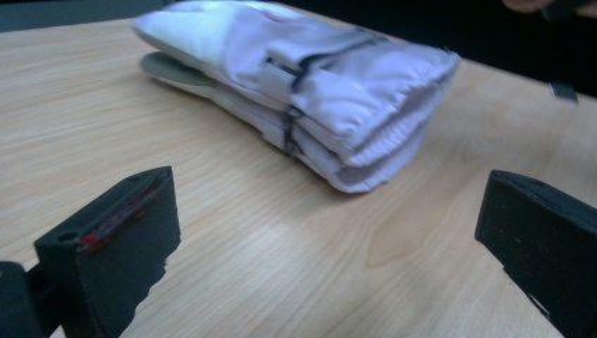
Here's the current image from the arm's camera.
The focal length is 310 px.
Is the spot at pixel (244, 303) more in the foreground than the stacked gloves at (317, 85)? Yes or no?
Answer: Yes.
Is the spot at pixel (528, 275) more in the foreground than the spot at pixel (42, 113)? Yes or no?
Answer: Yes.
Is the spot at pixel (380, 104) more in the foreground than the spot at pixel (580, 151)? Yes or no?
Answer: Yes.
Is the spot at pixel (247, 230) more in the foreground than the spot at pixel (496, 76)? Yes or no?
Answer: Yes.
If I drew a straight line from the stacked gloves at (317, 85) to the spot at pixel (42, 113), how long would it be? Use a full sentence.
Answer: Measured point to point, the stacked gloves at (317, 85) and the spot at pixel (42, 113) are 215 mm apart.
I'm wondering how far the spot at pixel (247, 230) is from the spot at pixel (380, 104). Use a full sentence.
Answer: The distance of the spot at pixel (380, 104) from the spot at pixel (247, 230) is about 95 mm.
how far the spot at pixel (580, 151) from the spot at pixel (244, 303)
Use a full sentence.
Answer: The distance separating the spot at pixel (580, 151) and the spot at pixel (244, 303) is roughly 289 mm.
